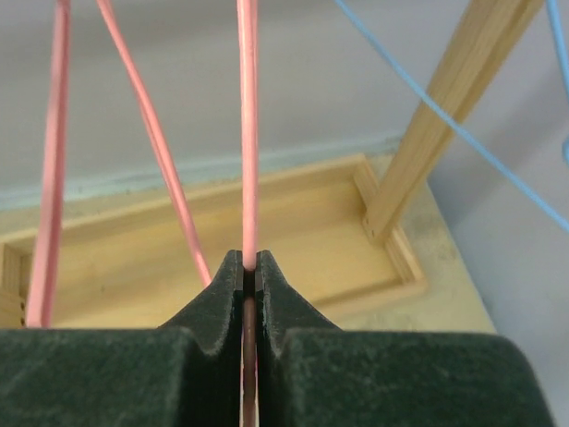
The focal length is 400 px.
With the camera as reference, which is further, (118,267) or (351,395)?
(118,267)

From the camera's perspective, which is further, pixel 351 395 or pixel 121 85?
pixel 121 85

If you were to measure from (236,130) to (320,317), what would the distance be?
1.924ft

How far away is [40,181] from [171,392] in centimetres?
72.5

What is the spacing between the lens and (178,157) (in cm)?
66.8

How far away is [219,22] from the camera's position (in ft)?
1.530

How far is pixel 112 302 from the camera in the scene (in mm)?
550

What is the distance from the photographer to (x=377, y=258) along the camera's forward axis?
24.03 inches

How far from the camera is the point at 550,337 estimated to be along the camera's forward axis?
1.761 feet

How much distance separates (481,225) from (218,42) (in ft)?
1.536

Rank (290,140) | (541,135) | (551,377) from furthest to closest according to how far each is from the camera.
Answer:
(290,140) → (551,377) → (541,135)

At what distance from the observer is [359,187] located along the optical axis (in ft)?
2.177

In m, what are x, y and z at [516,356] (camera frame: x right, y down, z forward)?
(0.019, 0.012, 0.035)

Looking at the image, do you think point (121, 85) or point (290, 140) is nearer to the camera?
point (121, 85)

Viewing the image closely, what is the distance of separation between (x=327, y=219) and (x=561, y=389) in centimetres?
37.4

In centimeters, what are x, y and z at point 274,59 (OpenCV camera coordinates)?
(-1.4, -20.5, 53.6)

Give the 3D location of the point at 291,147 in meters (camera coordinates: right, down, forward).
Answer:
(0.011, -0.116, 0.713)

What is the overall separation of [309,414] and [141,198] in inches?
26.51

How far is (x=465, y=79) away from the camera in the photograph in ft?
1.111

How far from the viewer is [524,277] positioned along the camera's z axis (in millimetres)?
566

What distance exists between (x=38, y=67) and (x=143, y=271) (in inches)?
11.78

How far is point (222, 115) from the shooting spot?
606mm

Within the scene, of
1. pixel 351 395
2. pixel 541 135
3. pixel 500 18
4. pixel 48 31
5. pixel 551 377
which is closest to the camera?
pixel 351 395
